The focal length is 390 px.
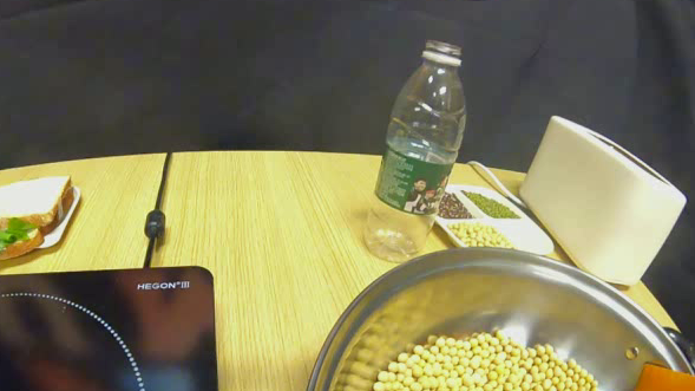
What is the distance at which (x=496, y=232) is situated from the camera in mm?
416

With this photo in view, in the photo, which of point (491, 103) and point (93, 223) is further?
point (491, 103)

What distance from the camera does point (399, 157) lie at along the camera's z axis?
30.0 cm

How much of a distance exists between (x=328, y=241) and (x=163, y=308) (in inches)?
7.59

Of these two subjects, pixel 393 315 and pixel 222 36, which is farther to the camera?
pixel 222 36

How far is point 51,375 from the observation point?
12.8cm

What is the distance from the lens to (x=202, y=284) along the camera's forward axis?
228 millimetres

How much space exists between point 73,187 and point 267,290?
0.976ft

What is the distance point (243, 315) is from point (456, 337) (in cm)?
15.5

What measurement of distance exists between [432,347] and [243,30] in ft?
1.635

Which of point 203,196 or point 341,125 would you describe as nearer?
point 203,196

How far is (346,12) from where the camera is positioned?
0.494 m

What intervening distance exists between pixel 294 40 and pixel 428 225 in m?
0.358

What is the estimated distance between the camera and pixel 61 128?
0.477m

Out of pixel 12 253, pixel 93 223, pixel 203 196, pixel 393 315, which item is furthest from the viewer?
pixel 203 196

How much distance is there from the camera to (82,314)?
0.173 metres

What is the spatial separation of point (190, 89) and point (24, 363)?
48.1cm

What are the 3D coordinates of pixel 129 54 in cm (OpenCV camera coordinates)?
(-29.3, -25.6, 45.6)

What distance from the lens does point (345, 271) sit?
32.7 cm

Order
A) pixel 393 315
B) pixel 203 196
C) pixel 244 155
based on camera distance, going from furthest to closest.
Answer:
pixel 244 155
pixel 203 196
pixel 393 315

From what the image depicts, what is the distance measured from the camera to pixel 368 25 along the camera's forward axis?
51.0 cm

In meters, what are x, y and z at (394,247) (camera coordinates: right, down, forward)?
(0.043, 0.051, 0.338)

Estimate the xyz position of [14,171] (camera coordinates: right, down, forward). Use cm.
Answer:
(-53.3, -8.5, 44.8)
